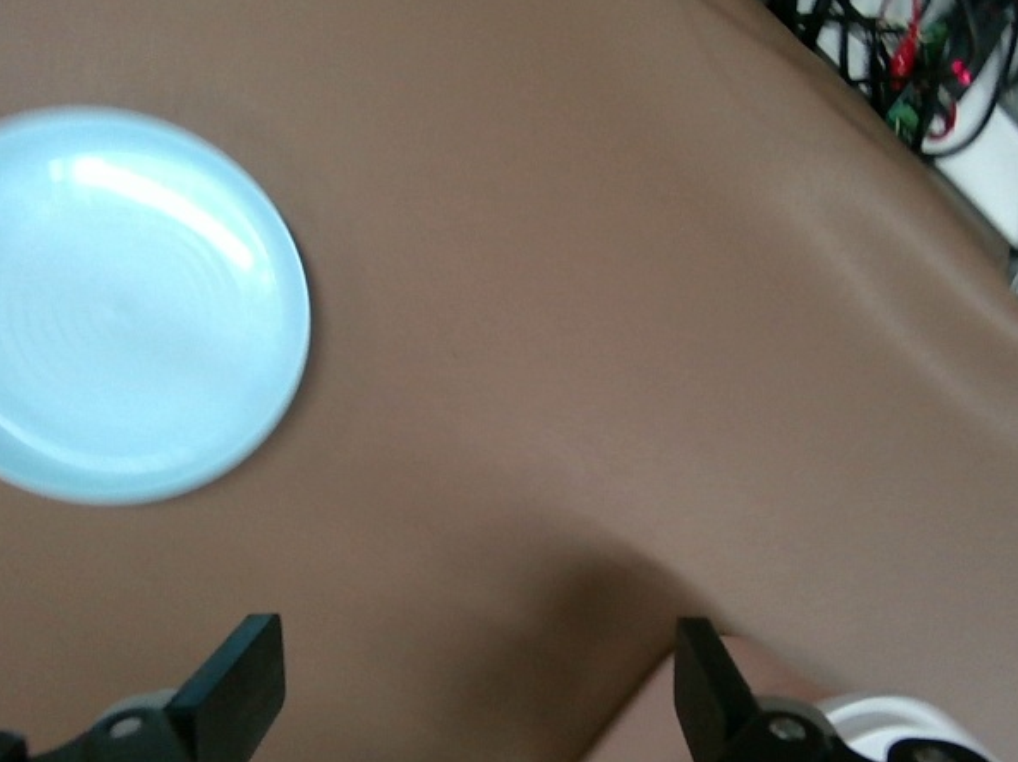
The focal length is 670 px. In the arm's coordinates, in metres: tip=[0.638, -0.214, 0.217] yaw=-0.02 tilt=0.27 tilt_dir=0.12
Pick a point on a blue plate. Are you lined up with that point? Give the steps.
Blue plate: pixel (121, 301)
Spot straight below the gripper: (401, 494)
Offset right in the picture: about -0.137 m
Offset up in the picture: about 0.107 m
Picture right, in the arm's axes = (cos(yaw), sin(yaw)) = (cos(-0.02), sin(-0.02)) = (1.000, -0.020)
Picture up, in the arm's axes = (-sin(yaw), cos(yaw)) = (0.020, 1.000)
Move = offset right * picture right + offset up * picture up = -0.137 * (1.000, -0.020) + 0.107 * (0.020, 1.000) = (-0.135, 0.110) m
New position = tip + move = (0.638, -0.214) + (-0.135, 0.110) = (0.503, -0.104) m
Length of the move = sqrt((-0.135)^2 + 0.110^2) = 0.174 m
Lined up (within 0.02 m)? 0.174 >= 0.02, so no
